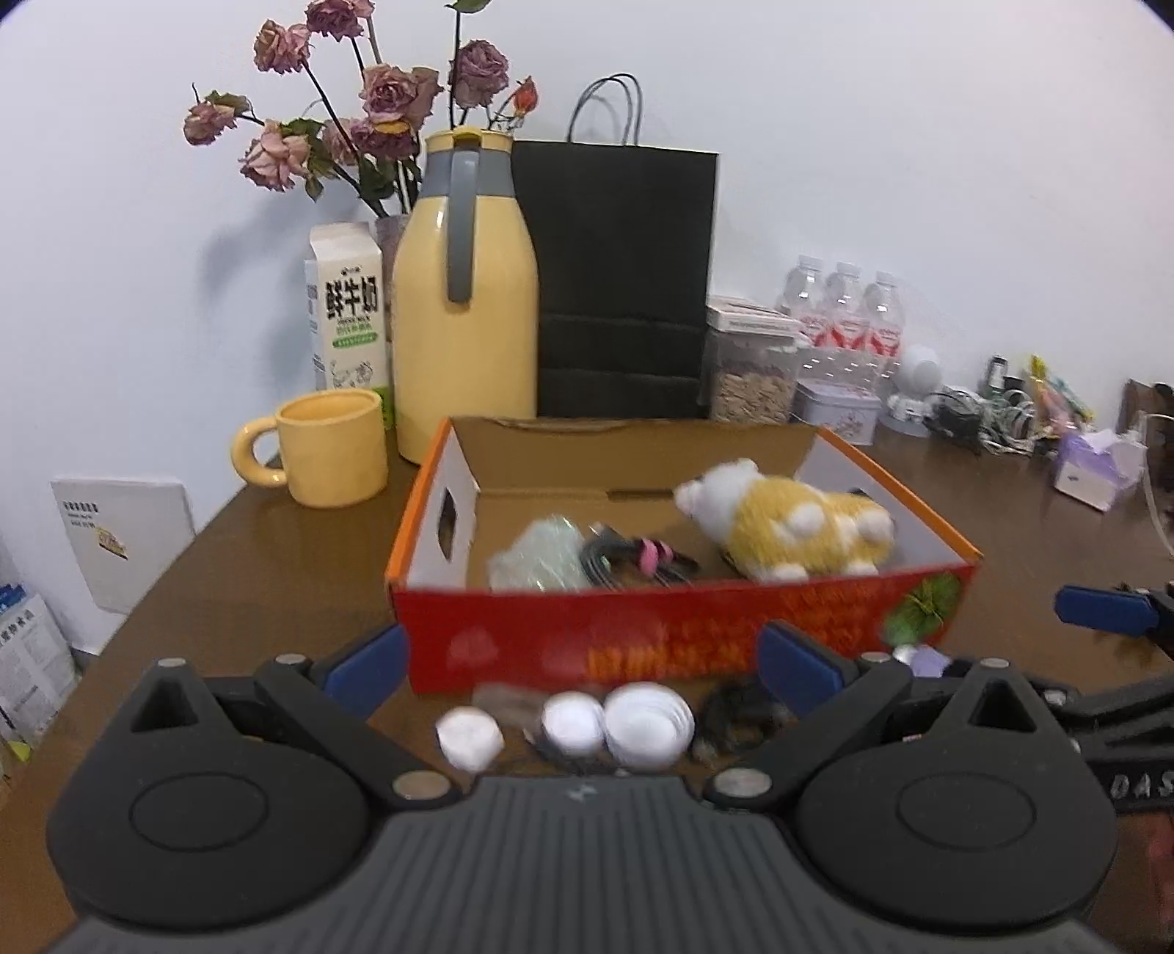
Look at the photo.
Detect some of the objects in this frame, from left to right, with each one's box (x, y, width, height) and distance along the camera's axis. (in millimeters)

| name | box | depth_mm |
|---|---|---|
| dried pink flower | [183, 101, 53, 44] | 385 |
| yellow mug | [231, 389, 157, 119] | 404 |
| dried pink flower | [241, 120, 70, 72] | 381 |
| milk carton | [305, 223, 88, 204] | 502 |
| dried pink flower | [321, 118, 38, 49] | 469 |
| dried pink flower | [349, 120, 66, 40] | 411 |
| dried pink flower | [361, 64, 80, 70] | 381 |
| red cardboard box | [386, 418, 594, 274] | 449 |
| yellow thermos jug | [391, 127, 147, 336] | 414 |
| dried pink flower | [450, 40, 58, 69] | 395 |
| black paper bag | [513, 140, 204, 278] | 551 |
| white round lid | [542, 692, 62, 64] | 237 |
| yellow white plush toy | [674, 459, 220, 123] | 273 |
| clear plastic food container | [700, 299, 109, 124] | 592 |
| plastic water bottle | [779, 255, 52, 91] | 661 |
| plastic water bottle | [823, 262, 45, 88] | 666 |
| plastic water bottle | [861, 272, 44, 85] | 659 |

